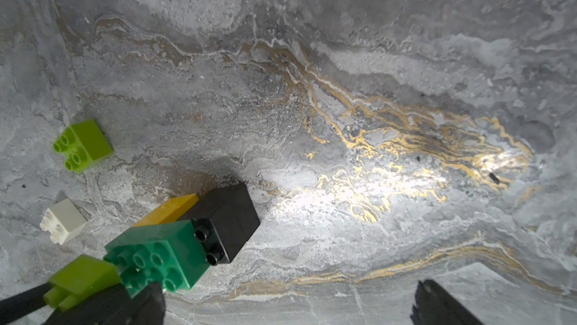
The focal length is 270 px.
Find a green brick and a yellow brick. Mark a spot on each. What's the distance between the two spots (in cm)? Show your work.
Green brick: pixel (82, 144), depth ≈ 21.3 cm
Yellow brick: pixel (165, 214), depth ≈ 18.8 cm
Gap in the image plane ≈ 9.0 cm
Depth gap = 21.3 - 18.8 = 2.5 cm
Total distance = √(gap in the image plane² + depth gap²) = √(9.0² + 2.5²) = 9.3 cm
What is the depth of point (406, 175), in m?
0.145
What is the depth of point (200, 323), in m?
0.269
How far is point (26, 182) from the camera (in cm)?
30.7
